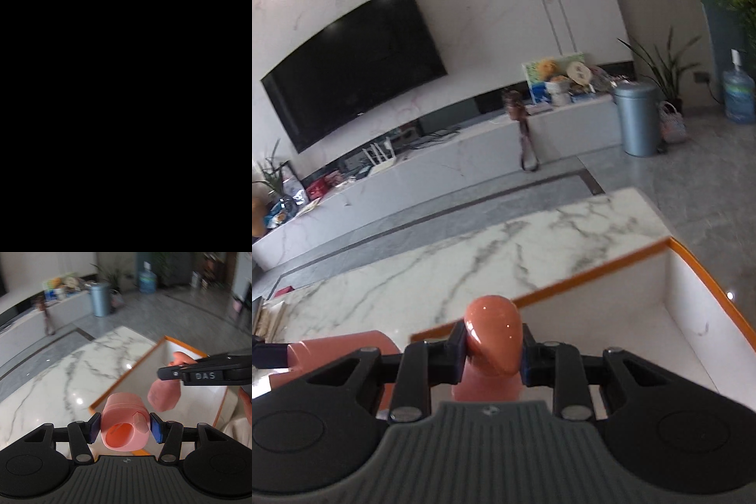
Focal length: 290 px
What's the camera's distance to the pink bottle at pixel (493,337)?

0.11m

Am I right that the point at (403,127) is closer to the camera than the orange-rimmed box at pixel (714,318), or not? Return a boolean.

false

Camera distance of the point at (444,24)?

1.31m

